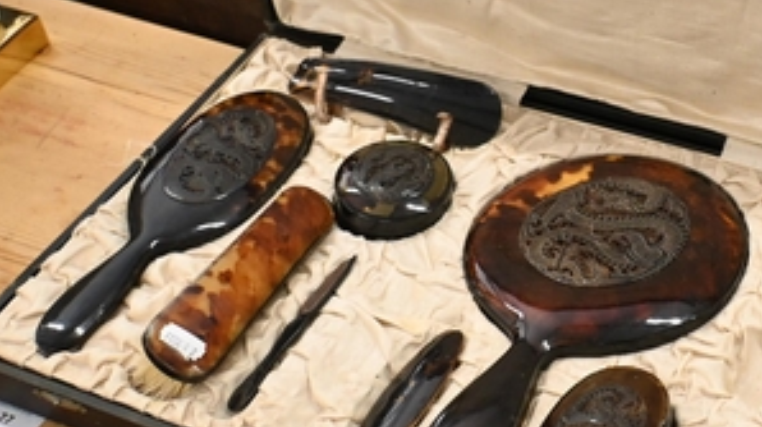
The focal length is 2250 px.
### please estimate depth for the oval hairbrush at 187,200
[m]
1.47m

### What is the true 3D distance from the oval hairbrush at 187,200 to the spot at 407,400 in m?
0.22m

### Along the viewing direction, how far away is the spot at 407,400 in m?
1.35m

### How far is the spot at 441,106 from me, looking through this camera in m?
1.53m

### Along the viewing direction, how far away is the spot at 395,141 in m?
1.50m

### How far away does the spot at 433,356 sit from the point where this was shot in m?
1.37m

